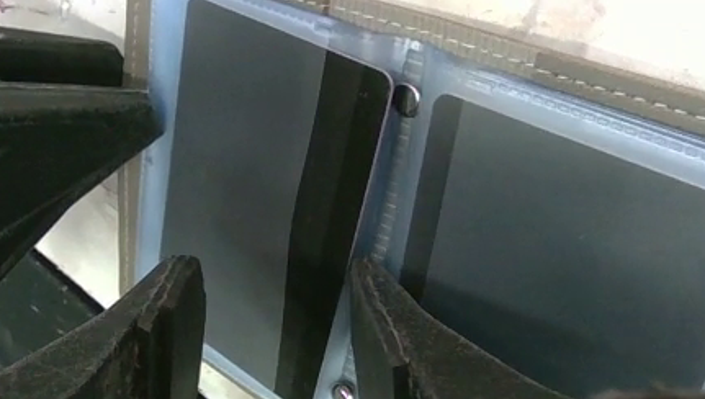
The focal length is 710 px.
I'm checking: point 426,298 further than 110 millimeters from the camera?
Yes

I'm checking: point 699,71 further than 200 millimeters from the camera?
No

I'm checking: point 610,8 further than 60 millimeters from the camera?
Yes

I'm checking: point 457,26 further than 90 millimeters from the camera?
Yes

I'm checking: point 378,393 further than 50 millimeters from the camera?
Yes

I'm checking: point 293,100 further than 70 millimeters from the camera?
Yes

